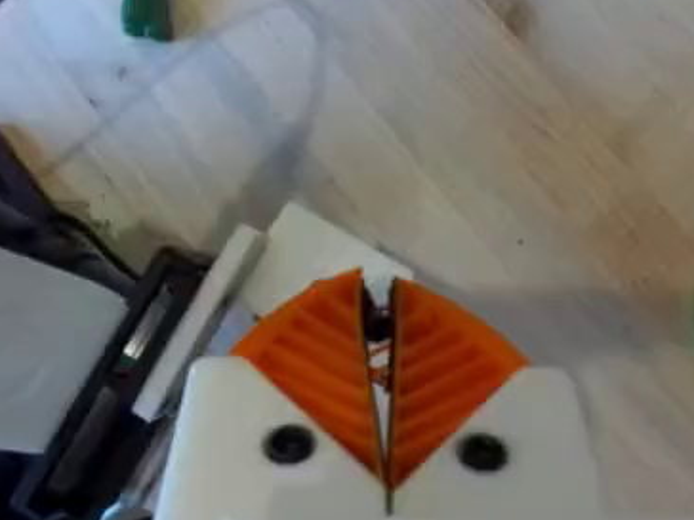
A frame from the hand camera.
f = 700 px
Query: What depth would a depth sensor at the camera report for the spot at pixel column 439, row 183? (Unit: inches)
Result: 16.1
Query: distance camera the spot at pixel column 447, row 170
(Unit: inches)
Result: 16.0
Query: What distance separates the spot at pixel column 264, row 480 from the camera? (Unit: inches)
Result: 5.1
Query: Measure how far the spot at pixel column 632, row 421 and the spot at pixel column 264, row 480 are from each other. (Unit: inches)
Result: 12.4
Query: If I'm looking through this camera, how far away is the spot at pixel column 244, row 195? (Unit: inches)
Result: 16.8
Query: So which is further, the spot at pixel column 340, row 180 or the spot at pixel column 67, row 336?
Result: spot at pixel column 340, row 180
